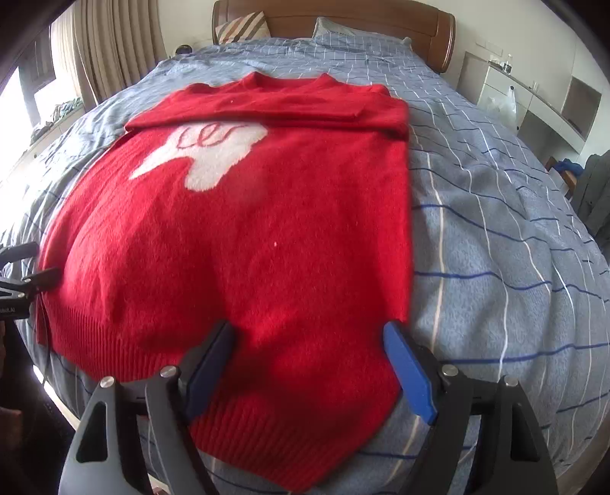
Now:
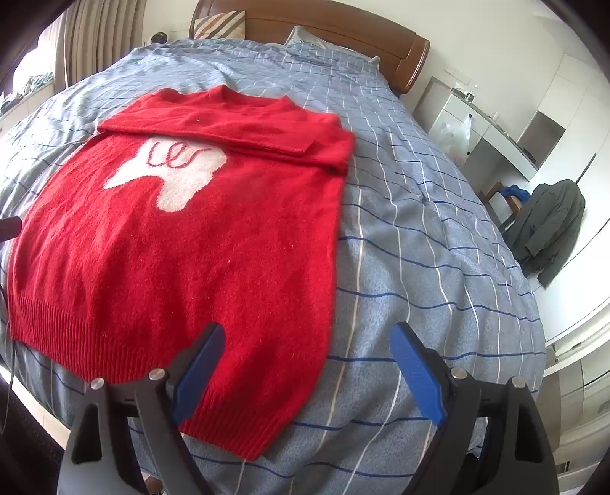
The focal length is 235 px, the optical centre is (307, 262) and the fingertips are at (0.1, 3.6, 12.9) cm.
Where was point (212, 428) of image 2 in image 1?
[250, 453]
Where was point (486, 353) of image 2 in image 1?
[579, 344]
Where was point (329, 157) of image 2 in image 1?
[385, 119]
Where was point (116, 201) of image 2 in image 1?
[140, 188]
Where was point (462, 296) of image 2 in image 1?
[553, 274]
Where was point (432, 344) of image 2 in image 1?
[534, 336]
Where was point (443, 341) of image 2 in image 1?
[545, 332]
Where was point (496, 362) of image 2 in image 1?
[588, 356]
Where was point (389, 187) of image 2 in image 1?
[456, 154]
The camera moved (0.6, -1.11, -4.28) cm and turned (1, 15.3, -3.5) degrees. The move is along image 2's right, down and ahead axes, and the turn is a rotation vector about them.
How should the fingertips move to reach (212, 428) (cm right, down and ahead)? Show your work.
In image 1: (250, 453)
Lens distortion: too large to triangulate
Estimated depth ≈ 11.6 cm
Right of the camera ≈ -6.2 cm
Down from the camera ≈ 10.9 cm
From the fingertips = (right, down, depth) - fingertips = (-6.2, 10.9, 11.6) - (0.1, 3.6, 12.9) = (-6.3, 7.3, -1.3) cm
Between the fingers? no
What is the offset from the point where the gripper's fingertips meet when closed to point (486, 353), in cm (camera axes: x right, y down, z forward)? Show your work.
In image 1: (579, 344)
Lens distortion: too large to triangulate
Estimated depth ≈ 17.0 cm
Right of the camera ≈ 17.9 cm
Down from the camera ≈ 9.1 cm
From the fingertips = (right, down, depth) - fingertips = (17.9, 9.1, 17.0) - (0.1, 3.6, 12.9) = (17.8, 5.5, 4.1) cm
Between the fingers? no
